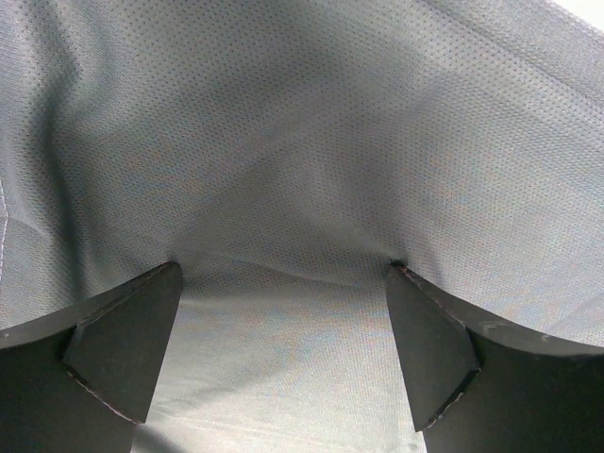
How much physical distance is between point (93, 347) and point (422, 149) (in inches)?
4.31

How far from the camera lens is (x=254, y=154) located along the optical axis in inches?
4.68

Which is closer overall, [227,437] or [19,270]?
[19,270]

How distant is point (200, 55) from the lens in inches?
3.98

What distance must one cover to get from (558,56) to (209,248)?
0.419ft

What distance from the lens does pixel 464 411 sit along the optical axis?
0.078m

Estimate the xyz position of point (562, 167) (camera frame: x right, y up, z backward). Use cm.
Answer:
(9.1, 2.1, -12.3)

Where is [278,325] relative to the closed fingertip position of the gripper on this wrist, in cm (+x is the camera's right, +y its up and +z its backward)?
(-0.2, -2.7, -1.6)

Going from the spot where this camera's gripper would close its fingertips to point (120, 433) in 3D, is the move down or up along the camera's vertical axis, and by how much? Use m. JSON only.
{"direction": "down", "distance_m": 0.040}

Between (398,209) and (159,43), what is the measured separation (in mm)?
93

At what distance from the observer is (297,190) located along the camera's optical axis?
0.126 metres

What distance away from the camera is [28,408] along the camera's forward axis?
66 mm

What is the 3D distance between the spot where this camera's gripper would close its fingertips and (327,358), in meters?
0.061

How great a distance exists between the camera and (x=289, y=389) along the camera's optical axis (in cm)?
19.6

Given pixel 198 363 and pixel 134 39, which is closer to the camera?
pixel 134 39

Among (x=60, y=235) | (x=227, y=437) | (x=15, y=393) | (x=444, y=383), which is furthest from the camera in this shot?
(x=227, y=437)

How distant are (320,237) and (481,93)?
70 millimetres

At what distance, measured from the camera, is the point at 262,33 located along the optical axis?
9.8 cm

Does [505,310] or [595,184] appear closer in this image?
[595,184]

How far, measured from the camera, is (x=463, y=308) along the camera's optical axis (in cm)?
9.3

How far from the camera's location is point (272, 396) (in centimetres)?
20.0

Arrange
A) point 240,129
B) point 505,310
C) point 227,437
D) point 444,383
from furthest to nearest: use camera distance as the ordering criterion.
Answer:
point 227,437
point 505,310
point 240,129
point 444,383

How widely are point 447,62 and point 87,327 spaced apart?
4.59 inches

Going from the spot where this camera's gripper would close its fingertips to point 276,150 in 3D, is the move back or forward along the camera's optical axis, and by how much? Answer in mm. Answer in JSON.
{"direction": "back", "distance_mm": 31}

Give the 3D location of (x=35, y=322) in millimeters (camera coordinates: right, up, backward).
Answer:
(-61, -22, -84)

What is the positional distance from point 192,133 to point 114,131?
25 millimetres

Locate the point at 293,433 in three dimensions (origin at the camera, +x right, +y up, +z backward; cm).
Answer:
(-0.1, -12.7, -22.4)
